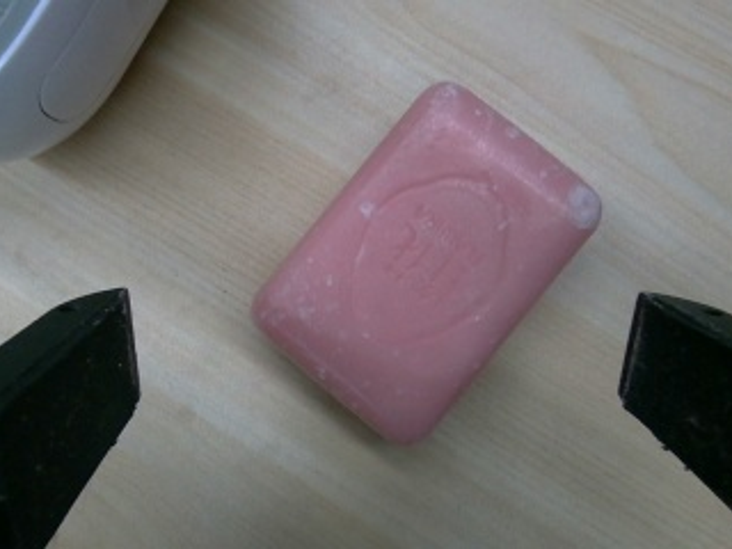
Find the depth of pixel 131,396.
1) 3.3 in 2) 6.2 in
1
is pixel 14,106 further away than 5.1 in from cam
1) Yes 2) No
2
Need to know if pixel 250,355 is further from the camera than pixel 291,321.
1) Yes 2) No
1
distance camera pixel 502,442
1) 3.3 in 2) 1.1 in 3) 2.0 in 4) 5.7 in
4
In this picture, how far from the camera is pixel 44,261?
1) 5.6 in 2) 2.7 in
1
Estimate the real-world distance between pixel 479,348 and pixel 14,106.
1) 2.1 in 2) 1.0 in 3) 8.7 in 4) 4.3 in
4
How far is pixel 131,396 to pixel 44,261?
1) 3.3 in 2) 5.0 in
1
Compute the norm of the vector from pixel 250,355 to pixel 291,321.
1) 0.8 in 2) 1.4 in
2
